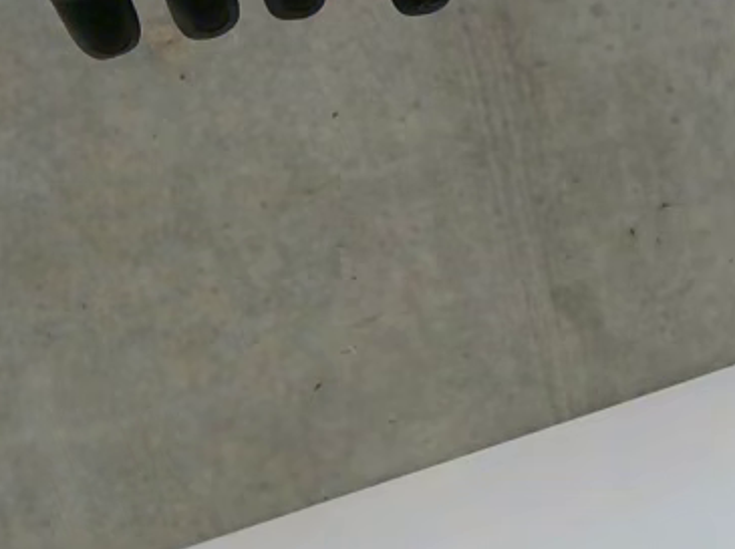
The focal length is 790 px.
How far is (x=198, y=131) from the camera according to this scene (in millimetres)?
639

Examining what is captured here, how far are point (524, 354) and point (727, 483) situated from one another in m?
0.205

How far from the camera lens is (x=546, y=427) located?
2.335ft

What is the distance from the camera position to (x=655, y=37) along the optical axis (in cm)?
67.8

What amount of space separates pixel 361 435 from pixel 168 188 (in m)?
0.263

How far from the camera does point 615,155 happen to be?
2.257 feet

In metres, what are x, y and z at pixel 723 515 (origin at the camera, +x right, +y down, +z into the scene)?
(0.245, 0.166, 0.526)

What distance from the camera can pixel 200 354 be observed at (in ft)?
2.179

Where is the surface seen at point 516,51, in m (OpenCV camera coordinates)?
(0.128, -0.192, 0.664)

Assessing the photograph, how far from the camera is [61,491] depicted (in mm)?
666

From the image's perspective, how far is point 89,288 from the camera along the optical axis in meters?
0.646

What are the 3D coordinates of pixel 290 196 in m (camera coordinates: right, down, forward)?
(-0.062, -0.065, 0.656)

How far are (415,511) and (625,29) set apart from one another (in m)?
0.449

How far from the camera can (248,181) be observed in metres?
0.649

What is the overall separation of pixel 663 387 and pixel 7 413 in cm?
56.5

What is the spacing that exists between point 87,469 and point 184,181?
0.811 ft

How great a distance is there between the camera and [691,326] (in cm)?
72.1

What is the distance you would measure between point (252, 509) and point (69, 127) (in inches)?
13.59
